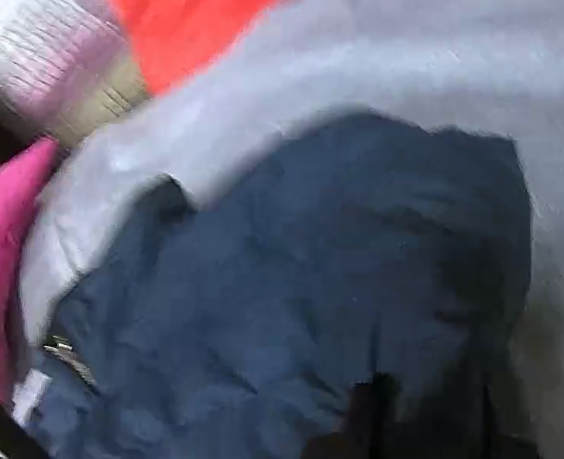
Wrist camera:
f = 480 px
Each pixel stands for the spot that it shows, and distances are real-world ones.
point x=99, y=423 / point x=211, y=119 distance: 11.7 inches.
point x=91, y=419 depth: 10.3 inches.
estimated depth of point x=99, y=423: 9.9 inches.
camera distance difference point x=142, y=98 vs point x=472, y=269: 32.6 inches.
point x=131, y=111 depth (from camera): 38.4 inches.
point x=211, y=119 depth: 17.8 inches.
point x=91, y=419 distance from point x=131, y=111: 32.6 inches.
